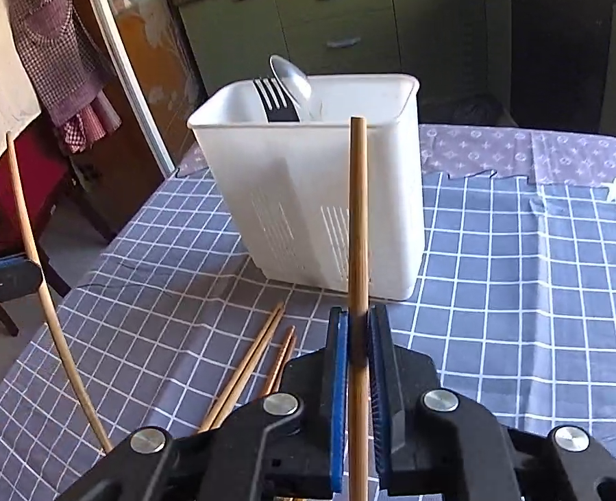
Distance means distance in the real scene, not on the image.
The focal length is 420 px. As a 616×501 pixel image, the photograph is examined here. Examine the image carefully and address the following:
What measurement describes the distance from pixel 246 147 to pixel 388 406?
0.672 feet

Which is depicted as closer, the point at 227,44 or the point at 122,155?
the point at 122,155

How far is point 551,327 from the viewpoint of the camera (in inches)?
10.48

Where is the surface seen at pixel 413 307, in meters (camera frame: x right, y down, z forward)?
(0.079, 0.044, 0.313)

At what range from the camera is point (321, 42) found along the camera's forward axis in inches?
63.77

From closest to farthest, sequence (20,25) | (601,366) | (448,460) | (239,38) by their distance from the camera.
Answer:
(448,460), (601,366), (20,25), (239,38)

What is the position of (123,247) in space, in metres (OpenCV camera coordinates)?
(-0.214, -0.001, 0.457)

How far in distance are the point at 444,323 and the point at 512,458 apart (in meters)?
0.242

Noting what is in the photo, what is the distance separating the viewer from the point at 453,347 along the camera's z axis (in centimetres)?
27.9

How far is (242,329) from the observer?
1.108 feet

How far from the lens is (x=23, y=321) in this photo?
4.842ft

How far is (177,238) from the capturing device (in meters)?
0.444

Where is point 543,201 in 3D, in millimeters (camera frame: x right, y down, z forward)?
(220, -44, 350)

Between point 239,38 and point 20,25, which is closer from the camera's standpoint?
point 20,25

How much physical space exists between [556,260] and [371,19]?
156.8cm

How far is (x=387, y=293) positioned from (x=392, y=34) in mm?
1608

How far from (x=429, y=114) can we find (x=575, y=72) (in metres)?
0.886

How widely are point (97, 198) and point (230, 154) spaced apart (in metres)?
1.590

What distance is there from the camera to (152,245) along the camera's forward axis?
44.5 centimetres

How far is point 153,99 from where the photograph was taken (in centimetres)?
132.8

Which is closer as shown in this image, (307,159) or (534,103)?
(307,159)

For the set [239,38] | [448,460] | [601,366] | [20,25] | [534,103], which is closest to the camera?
[448,460]

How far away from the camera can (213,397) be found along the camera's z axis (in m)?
0.299
